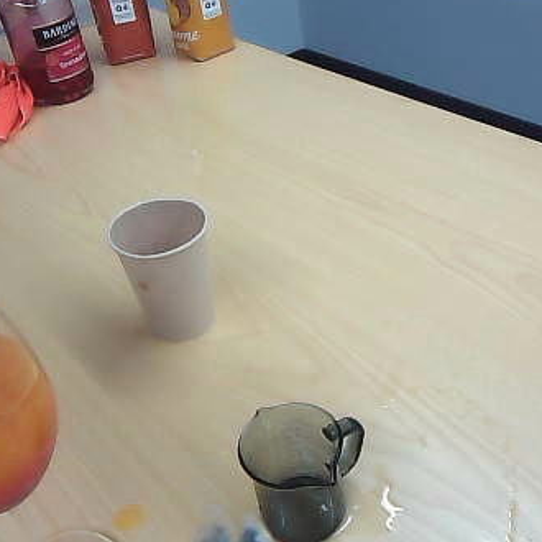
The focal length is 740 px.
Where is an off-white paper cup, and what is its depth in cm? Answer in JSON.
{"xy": [158, 237], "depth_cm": 57.9}
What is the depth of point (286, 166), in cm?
78.2
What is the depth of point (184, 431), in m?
0.510
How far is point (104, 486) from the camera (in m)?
0.480
